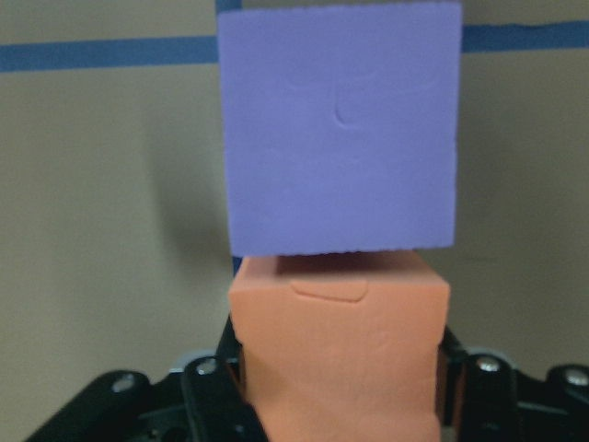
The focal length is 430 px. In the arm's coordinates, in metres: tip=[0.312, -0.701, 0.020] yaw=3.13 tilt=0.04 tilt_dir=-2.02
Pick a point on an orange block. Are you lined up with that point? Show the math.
Orange block: at (339, 341)
Spot straight below the gripper: (333, 324)
Error right in the picture ≈ 0.000 m
Error up in the picture ≈ 0.011 m (measured in the arm's xy plane; from this camera angle, the point appears below the landing spot)
Picture right, in the arm's axes = (cos(yaw), sin(yaw)) = (cos(3.13), sin(3.13)) = (-1.000, 0.012)
Picture up, in the arm's axes = (-sin(yaw), cos(yaw)) = (-0.012, -1.000)
Move = error right × picture right + error up × picture up = 0.000 × (-1.000, 0.012) + 0.011 × (-0.012, -1.000) = (0.000, -0.011) m
Target = tip + move = (0.312, -0.701) + (0.000, -0.011) = (0.312, -0.712) m
Length of the move = √(0.000² + (-0.011)²) = 0.011 m
Lined up (within 0.02 m)? 0.011 < 0.02, so yes
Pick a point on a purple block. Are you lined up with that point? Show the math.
Purple block: at (340, 129)
Spot straight below the gripper: (333, 324)
Error right in the picture ≈ 0.000 m
Error up in the picture ≈ 0.069 m
Picture right, in the arm's axes = (cos(yaw), sin(yaw)) = (cos(3.13), sin(3.13)) = (-1.000, 0.012)
Picture up, in the arm's axes = (-sin(yaw), cos(yaw)) = (-0.012, -1.000)
Move = error right × picture right + error up × picture up = 0.000 × (-1.000, 0.012) + 0.069 × (-0.012, -1.000) = (-0.001, -0.069) m
Target = tip + move = (0.312, -0.701) + (-0.001, -0.069) = (0.311, -0.770) m
Length of the move = √((-0.001)² + (-0.069)²) = 0.069 m
Lined up (within 0.02 m)? 0.069 ≥ 0.02, so no
